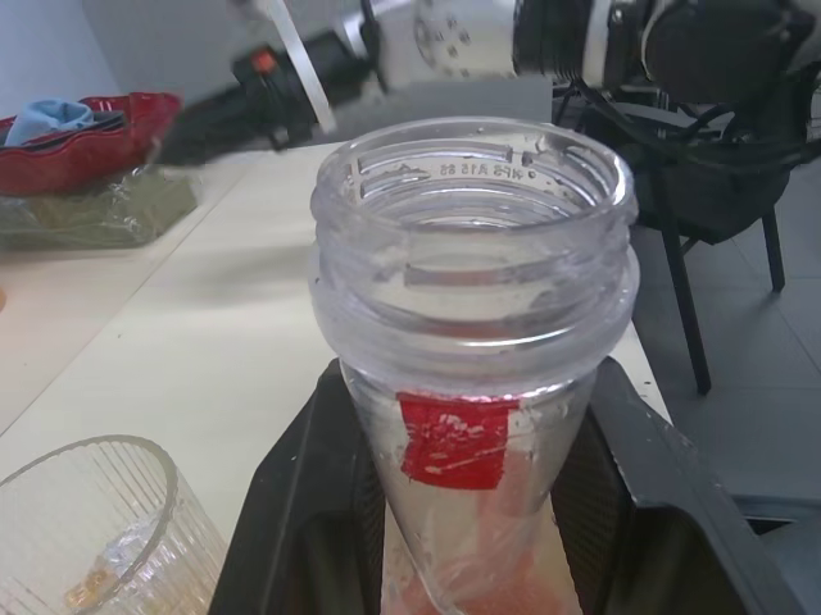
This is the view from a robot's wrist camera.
(1) Let me know the depth of the red tag at [457, 445]. [centimeters] Leave out the unit.
Solution: 5.8
(2) Determine the physical width of the red tag at [457, 445]. [centimeters] Leave out the unit.
Solution: 1.1
